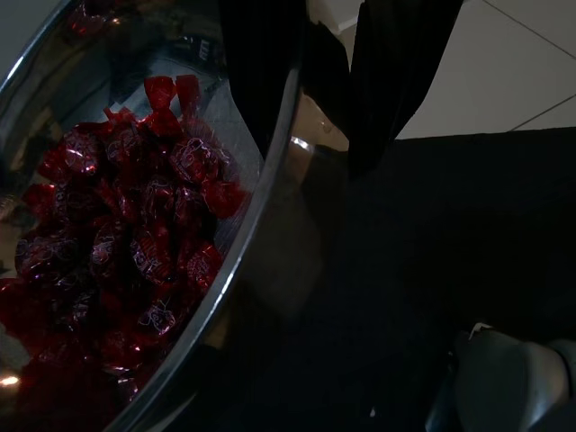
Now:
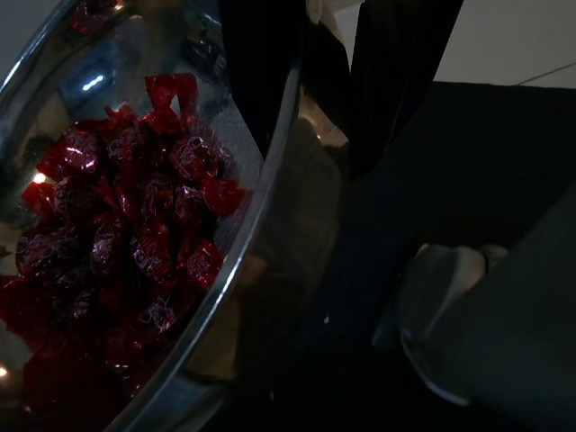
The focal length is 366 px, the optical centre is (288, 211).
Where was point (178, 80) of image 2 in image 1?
moved
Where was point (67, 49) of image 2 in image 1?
moved
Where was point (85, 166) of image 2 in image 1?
moved
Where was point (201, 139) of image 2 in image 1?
moved
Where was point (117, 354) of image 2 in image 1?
moved
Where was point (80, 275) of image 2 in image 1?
moved
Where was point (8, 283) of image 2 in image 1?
moved
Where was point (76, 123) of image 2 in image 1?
moved
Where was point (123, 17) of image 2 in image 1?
moved
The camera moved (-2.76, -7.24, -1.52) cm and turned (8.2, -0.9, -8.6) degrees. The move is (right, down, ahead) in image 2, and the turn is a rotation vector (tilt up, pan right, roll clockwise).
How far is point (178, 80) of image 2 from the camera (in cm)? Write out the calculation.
In image 1: it moved, so can't triangulate
Depth by eye ≈ 16.1 cm
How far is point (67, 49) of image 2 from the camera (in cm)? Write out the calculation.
In image 1: it moved, so can't triangulate
Depth by eye ≈ 18.4 cm
